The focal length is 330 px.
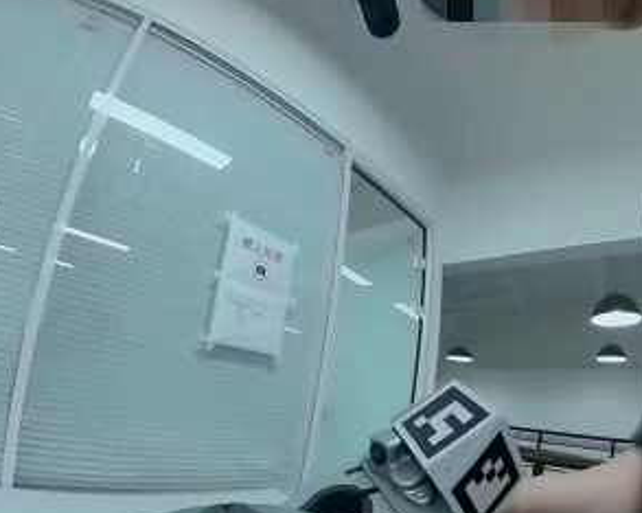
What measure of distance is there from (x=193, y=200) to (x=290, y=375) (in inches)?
29.73

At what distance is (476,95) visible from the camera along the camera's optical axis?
8.601 ft

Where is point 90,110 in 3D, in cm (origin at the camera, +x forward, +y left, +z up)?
(87.9, 68.6, 50.4)

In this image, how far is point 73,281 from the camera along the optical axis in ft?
2.44

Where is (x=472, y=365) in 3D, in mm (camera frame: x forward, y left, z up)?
(6232, -3024, -1977)

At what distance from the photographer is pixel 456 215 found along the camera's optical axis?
8.239ft

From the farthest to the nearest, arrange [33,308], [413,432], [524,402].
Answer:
1. [524,402]
2. [33,308]
3. [413,432]

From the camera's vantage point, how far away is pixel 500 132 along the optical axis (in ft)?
8.35

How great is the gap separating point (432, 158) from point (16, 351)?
274.5 cm

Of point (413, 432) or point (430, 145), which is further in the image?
point (430, 145)

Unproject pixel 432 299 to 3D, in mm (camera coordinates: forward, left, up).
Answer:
(2216, -743, -263)

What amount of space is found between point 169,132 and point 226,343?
76.2 centimetres

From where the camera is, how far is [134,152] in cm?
95.8

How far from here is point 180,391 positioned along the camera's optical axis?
2.967ft

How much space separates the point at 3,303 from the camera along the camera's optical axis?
592 millimetres

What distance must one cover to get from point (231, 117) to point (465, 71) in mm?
1965

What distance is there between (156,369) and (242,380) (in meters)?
0.32

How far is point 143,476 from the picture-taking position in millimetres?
745

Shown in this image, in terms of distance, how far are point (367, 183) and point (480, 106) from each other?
4.824 feet

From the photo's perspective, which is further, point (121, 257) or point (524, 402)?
point (524, 402)

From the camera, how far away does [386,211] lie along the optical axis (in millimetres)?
2075

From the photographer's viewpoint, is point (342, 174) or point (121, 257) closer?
point (121, 257)

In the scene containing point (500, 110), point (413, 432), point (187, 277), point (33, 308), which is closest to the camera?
point (413, 432)
